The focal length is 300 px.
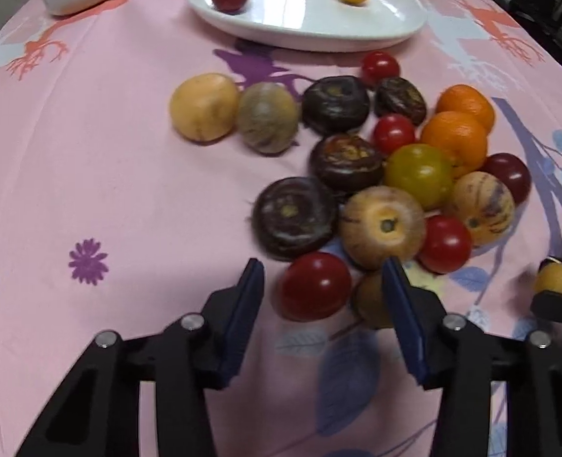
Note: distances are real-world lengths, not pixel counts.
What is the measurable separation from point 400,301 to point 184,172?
13.4 cm

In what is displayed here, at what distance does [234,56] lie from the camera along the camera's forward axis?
20.8cm

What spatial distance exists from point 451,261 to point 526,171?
0.088 meters

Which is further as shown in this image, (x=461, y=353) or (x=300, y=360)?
(x=300, y=360)

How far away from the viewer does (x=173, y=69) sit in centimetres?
20.1

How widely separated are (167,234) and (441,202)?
0.476 feet

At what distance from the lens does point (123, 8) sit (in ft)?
0.804

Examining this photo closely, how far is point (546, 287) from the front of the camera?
0.113 m

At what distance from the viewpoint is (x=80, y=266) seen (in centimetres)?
13.9

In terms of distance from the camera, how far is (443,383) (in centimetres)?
6.6

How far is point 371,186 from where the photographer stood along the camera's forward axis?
153 millimetres

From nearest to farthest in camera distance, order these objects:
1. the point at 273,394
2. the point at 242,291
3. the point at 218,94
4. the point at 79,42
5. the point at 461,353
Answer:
the point at 461,353 < the point at 242,291 < the point at 273,394 < the point at 218,94 < the point at 79,42

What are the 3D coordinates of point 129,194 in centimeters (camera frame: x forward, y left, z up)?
(15.9, 8.8, 1.6)

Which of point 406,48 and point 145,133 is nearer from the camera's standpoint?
point 145,133

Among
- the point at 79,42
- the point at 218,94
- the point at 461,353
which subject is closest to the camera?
the point at 461,353

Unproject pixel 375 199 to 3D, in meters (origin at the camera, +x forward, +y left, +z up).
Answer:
(0.132, -0.043, 0.013)

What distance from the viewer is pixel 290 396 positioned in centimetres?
12.2

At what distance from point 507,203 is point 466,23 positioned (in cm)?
33.2

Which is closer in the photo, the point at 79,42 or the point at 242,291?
the point at 242,291

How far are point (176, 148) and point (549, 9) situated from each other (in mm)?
1472

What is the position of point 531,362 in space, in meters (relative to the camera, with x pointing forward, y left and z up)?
(0.053, -0.062, -0.038)

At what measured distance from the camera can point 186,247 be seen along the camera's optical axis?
0.151 metres

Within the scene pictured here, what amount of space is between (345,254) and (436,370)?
9.1cm
